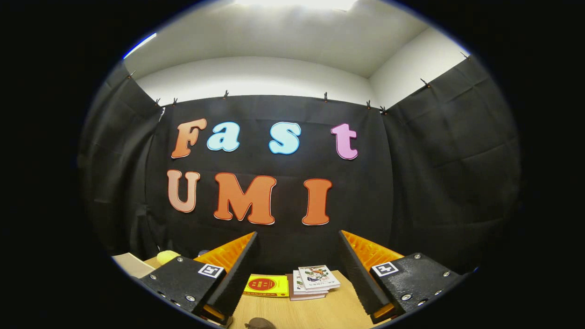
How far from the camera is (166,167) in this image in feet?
2.816

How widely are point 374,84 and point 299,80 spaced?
995 millimetres

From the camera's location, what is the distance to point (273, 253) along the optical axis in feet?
2.410

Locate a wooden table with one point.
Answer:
[331, 309]

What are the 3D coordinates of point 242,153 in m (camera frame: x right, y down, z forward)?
(-0.313, -0.078, 0.915)

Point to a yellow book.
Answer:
(266, 285)

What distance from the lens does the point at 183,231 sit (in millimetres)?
747

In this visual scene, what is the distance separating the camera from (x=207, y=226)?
765 millimetres

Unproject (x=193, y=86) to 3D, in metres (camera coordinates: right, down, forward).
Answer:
(-1.198, -1.094, 1.331)

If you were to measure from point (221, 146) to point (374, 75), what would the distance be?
2.063 m

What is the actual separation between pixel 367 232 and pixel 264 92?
63.67 inches

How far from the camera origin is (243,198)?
0.826 metres

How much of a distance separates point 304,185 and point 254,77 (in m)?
1.478

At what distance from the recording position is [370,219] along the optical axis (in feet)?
2.694

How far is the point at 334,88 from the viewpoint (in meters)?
1.494

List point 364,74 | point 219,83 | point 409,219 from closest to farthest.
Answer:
point 409,219 → point 219,83 → point 364,74

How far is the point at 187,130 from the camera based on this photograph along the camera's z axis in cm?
94.8

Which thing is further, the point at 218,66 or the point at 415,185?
the point at 218,66

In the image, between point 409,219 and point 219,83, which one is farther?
point 219,83
